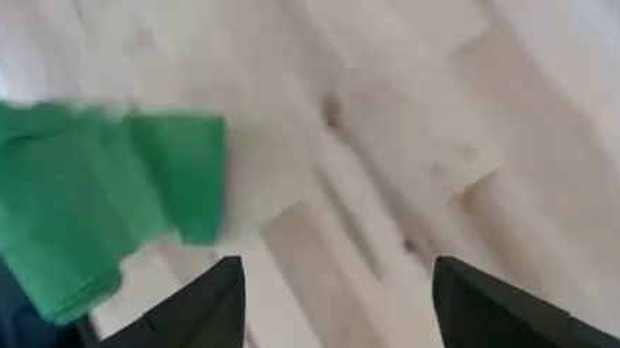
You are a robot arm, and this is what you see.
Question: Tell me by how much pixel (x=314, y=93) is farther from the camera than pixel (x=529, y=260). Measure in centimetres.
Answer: approx. 5.8 cm

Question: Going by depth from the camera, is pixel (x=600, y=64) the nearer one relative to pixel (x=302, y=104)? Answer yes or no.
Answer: yes

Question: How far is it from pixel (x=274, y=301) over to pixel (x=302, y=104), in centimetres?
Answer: approx. 15.2 cm

